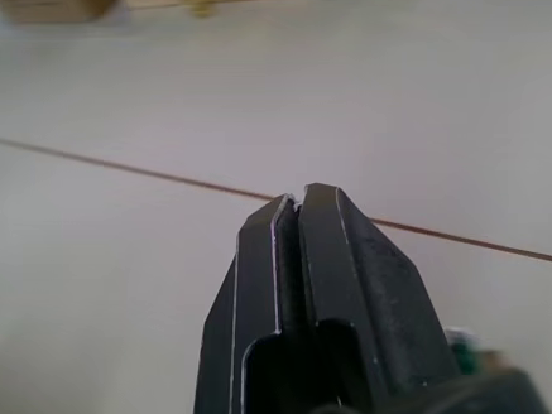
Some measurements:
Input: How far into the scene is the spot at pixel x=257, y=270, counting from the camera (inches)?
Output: 3
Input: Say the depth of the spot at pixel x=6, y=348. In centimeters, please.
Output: 25
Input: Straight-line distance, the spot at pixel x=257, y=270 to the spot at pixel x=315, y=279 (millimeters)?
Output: 10
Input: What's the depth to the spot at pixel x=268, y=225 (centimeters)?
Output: 8
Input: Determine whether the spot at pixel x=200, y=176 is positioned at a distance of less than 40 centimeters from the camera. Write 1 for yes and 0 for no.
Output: 1
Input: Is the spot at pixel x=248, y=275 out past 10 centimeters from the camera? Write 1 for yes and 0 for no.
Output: 0
